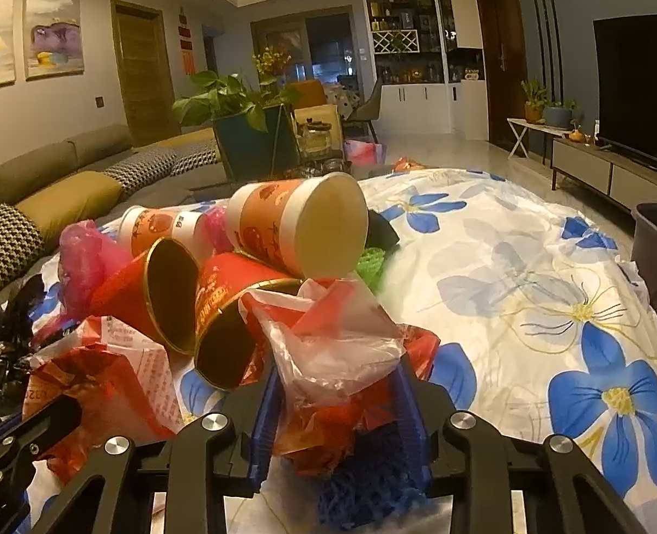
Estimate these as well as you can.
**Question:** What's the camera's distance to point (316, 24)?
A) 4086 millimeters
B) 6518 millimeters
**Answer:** A

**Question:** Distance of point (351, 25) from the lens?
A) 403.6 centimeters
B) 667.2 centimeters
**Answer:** A

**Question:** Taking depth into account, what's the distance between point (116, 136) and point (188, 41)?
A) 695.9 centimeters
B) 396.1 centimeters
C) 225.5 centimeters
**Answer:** C

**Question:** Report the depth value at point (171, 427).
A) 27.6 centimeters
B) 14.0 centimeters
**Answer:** B

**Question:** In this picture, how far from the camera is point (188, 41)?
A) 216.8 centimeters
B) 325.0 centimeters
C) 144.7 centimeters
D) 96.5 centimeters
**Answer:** B

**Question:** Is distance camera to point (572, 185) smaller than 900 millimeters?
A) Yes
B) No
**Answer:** B

